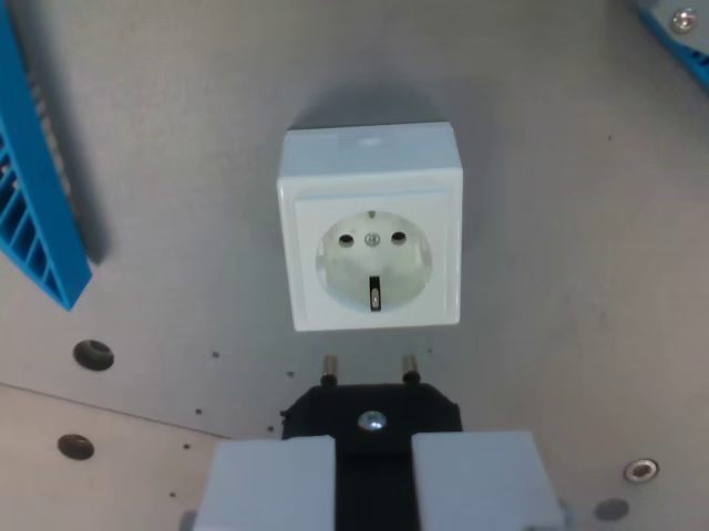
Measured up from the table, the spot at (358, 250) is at 3.5 cm.
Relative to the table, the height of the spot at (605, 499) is 0.0 cm.
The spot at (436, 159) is 3.7 cm above the table.
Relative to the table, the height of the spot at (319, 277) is 4.8 cm.
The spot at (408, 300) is 4.8 cm above the table.
